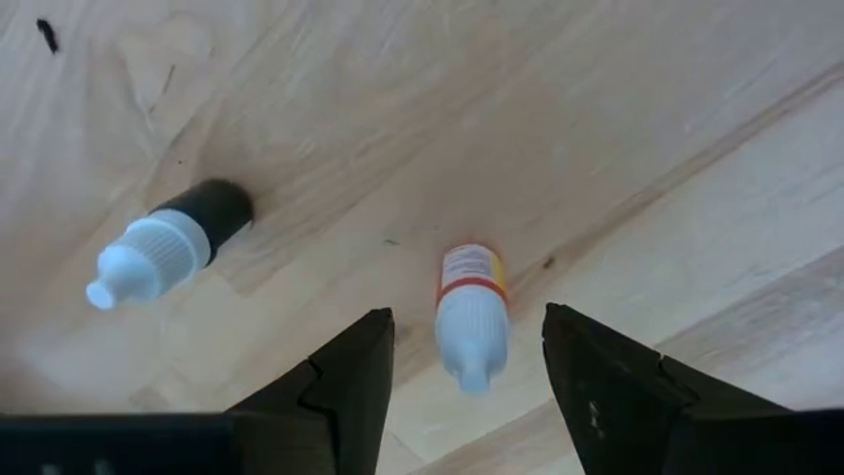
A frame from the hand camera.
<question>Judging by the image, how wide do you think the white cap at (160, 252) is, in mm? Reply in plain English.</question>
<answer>Something like 16 mm.</answer>
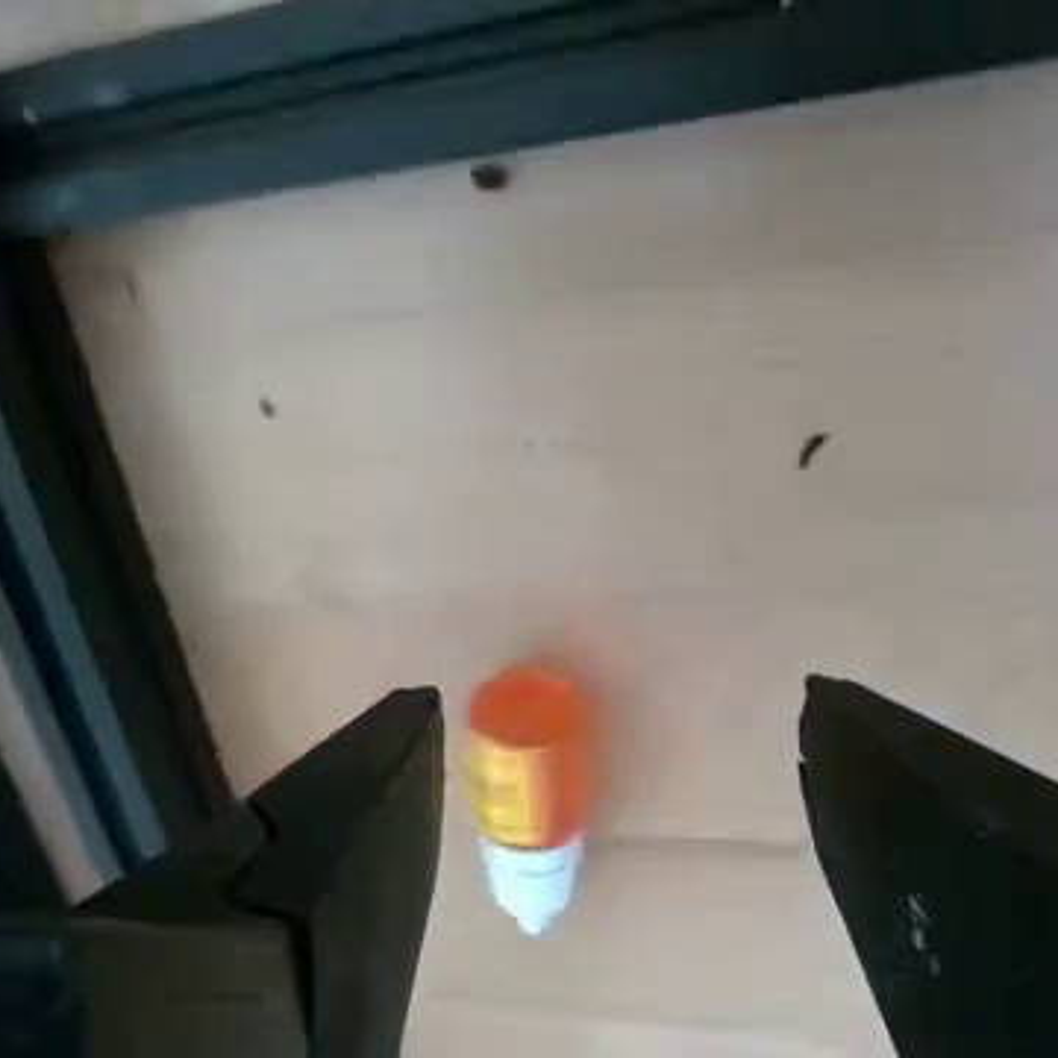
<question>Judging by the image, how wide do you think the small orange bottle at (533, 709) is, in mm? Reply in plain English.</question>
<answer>Something like 18 mm.</answer>
